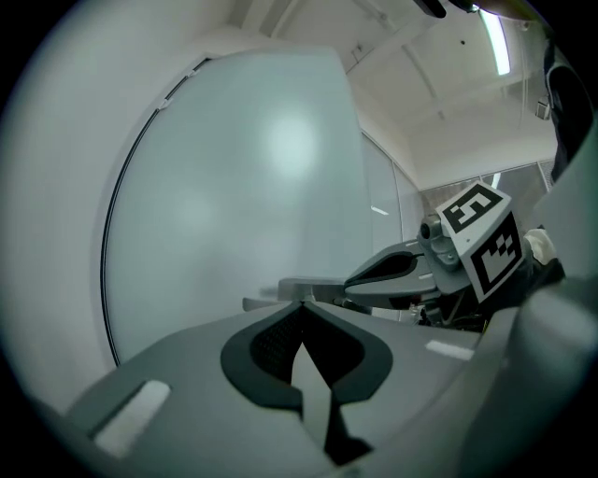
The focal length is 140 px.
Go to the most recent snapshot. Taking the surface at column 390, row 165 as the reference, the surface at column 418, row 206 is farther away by 0.4 m.
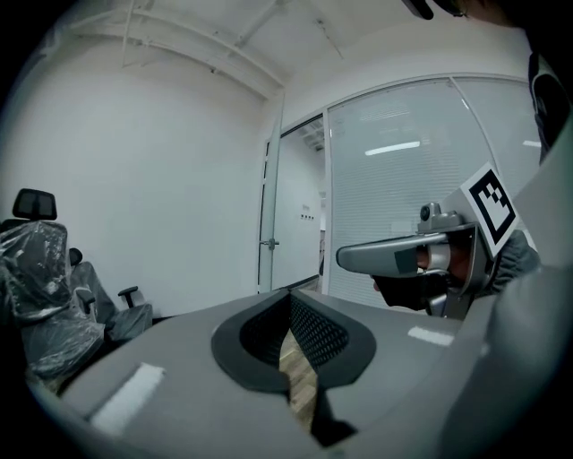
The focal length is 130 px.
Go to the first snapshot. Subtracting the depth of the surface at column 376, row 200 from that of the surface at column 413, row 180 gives 0.8 m.
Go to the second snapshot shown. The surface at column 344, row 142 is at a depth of 0.9 m.
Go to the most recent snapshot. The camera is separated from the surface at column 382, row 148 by 0.7 m.
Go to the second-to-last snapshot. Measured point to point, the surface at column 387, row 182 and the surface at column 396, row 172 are 0.4 m apart.
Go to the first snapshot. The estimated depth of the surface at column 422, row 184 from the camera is 2.0 m.
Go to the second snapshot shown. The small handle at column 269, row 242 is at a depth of 0.8 m.
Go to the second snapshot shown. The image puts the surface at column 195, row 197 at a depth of 1.2 m.
